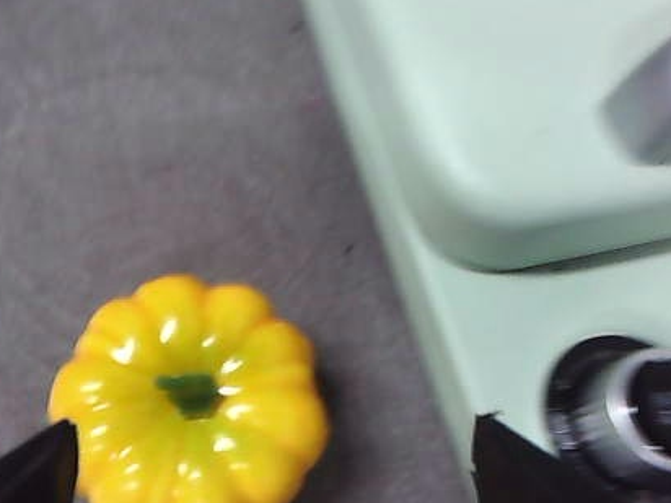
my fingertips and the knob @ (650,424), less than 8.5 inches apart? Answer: yes
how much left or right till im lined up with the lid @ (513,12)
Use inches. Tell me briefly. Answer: For the lid @ (513,12): 3 inches to the right.
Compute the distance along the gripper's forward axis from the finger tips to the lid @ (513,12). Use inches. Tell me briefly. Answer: Approximately 5 inches.
